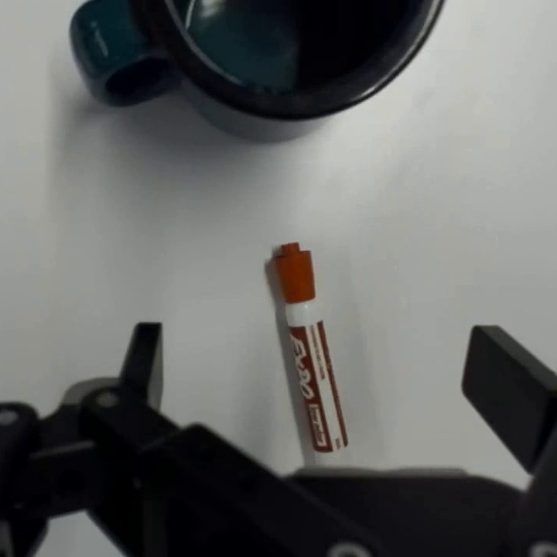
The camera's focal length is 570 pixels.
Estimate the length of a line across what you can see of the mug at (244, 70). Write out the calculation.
Real size ~ 11.4 cm
Edge pixels: (80, 70), (401, 70)
Size in pixels = 401 - 80 = 321 px
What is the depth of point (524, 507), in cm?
7.8
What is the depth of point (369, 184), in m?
0.282
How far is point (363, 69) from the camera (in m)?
0.189
